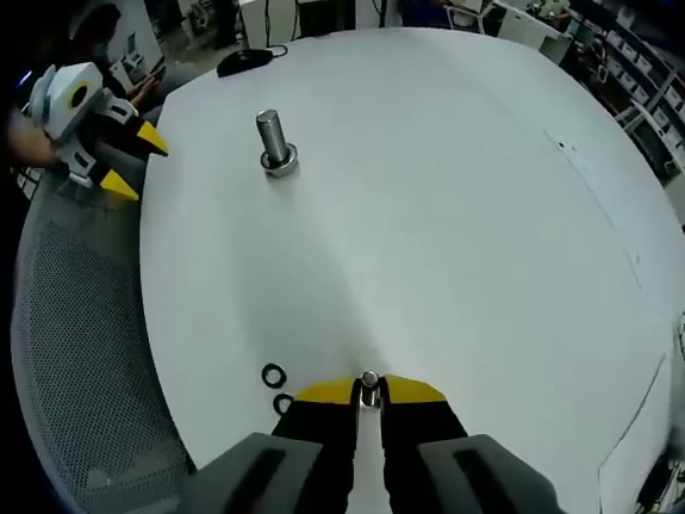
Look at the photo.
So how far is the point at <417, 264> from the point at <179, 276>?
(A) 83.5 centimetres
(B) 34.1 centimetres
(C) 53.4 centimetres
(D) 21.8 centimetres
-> D
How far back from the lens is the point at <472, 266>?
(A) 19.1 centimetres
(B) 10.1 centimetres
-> A
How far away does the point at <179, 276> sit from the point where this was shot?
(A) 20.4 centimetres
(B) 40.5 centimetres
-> A
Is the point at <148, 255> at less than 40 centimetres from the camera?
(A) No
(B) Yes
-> B
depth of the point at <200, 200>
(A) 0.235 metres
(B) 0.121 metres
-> A
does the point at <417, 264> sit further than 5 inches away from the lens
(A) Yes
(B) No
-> A
